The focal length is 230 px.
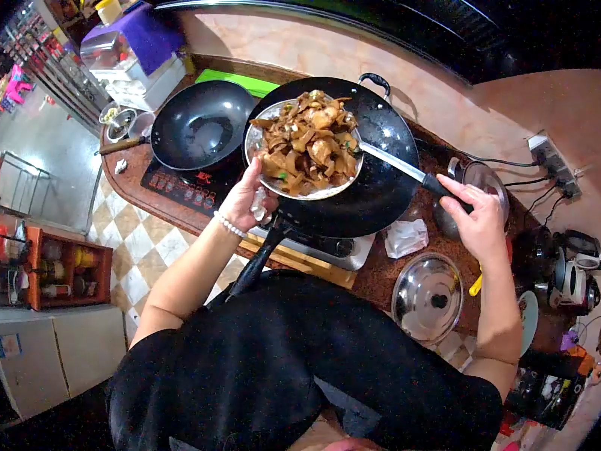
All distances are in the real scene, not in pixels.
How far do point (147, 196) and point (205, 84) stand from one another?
45.7cm

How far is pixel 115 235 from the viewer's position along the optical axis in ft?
4.11

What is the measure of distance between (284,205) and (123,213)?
153.9cm

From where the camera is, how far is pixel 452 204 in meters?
0.27

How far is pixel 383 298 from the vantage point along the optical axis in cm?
62.6

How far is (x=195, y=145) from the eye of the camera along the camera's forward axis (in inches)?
25.37

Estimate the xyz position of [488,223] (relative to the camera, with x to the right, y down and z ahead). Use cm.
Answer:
(23.8, -0.4, 22.1)

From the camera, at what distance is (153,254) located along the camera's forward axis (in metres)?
1.29

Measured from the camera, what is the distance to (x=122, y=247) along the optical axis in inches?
49.79

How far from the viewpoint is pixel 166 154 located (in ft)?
2.08

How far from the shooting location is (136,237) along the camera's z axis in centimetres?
129.3

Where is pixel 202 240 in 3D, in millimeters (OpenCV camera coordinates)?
(-156, 24, 346)

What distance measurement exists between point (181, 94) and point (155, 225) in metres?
1.01

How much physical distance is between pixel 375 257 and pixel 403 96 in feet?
1.66

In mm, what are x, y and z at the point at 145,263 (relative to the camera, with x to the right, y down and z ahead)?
(-1046, 254, 1289)

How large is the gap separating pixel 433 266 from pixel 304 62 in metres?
0.78

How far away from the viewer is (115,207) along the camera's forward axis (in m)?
1.43
